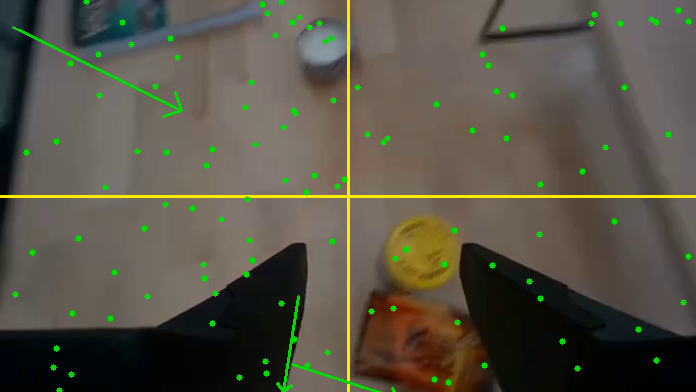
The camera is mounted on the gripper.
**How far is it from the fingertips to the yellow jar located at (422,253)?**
12.6 centimetres

